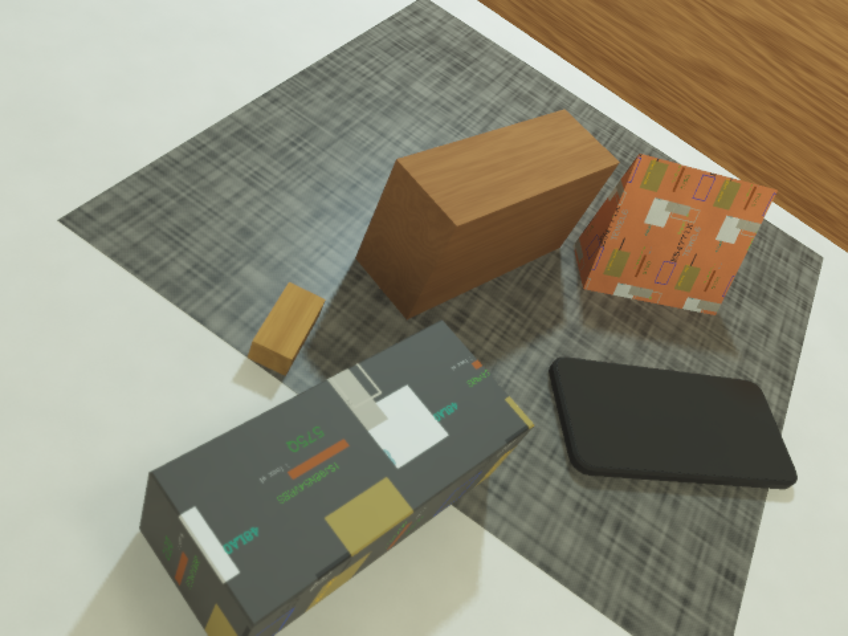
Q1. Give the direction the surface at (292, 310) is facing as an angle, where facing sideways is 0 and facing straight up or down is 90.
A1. 90 deg

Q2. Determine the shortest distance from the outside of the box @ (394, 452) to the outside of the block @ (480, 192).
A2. 3.8 cm

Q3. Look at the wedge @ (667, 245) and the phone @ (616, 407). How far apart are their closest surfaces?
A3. 5.6 cm

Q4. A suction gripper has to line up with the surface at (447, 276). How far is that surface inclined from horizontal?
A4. 90 deg

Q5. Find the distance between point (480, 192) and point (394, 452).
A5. 14.6 cm

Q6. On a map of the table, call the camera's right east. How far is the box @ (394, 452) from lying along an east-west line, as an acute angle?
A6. 42 deg

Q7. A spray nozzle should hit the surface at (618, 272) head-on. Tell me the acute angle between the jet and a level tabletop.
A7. 25 deg

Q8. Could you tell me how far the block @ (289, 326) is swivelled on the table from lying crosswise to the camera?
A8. 72 deg

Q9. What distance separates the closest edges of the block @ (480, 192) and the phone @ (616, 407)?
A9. 6.3 cm

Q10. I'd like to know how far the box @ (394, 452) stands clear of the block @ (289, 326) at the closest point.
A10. 3.1 cm

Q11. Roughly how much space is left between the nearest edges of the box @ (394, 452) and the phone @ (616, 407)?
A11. 4.8 cm

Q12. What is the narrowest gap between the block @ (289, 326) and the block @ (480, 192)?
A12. 4.3 cm

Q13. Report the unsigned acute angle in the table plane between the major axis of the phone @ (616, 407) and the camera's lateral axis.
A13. 6 deg

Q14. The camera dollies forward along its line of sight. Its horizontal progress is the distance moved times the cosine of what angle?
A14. 47 deg

